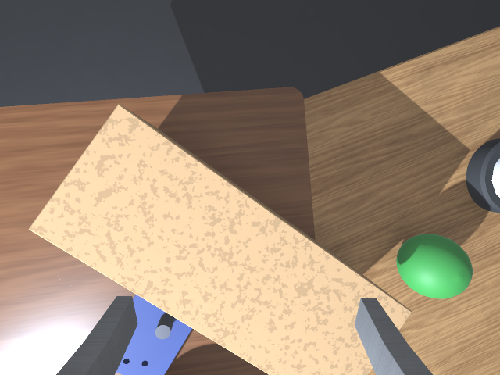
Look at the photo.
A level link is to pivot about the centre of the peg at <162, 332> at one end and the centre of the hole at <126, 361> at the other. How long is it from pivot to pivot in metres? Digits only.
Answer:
0.058
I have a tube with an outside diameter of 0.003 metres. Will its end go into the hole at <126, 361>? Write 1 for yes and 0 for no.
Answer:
1
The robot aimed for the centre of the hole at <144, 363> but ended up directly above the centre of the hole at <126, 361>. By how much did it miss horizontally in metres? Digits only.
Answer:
0.018
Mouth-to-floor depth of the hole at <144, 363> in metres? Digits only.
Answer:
0.007
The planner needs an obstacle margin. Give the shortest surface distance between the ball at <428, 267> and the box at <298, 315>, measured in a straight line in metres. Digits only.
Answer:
0.046
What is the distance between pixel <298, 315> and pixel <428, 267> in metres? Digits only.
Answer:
0.155
